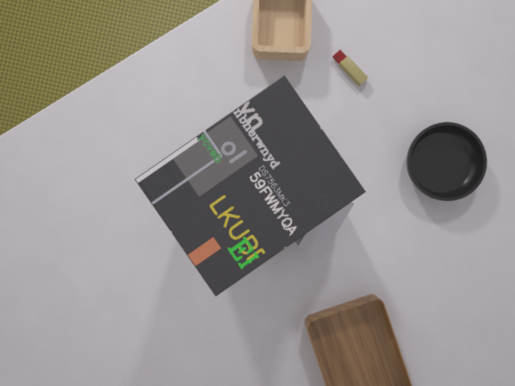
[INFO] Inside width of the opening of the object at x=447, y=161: 8.4 cm
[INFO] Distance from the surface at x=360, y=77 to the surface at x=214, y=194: 30.2 cm
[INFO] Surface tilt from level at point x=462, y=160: 0°
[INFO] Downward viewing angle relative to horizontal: 89°
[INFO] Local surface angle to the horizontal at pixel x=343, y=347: 0°
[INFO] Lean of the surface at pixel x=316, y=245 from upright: 90°
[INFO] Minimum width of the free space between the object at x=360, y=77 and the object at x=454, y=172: 8.7 cm
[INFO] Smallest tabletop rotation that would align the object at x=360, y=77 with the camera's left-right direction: 47°
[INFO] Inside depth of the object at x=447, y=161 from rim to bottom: 1.6 cm
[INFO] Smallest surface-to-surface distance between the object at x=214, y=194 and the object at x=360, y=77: 11.3 cm
